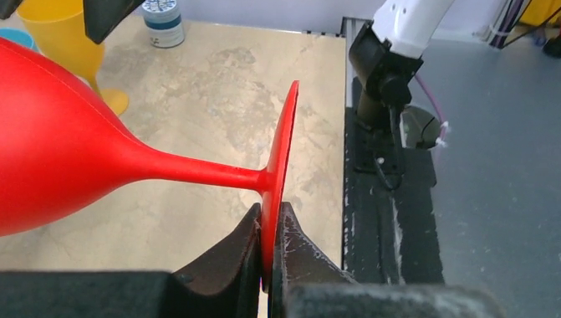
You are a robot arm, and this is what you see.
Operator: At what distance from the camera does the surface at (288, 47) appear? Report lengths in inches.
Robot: 26.5 in
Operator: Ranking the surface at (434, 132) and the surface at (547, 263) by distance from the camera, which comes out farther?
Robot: the surface at (434, 132)
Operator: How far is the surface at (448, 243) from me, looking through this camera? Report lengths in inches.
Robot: 16.5 in
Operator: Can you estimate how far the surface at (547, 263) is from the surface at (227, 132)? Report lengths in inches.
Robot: 17.2 in
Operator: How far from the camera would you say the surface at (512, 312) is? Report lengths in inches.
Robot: 14.6 in
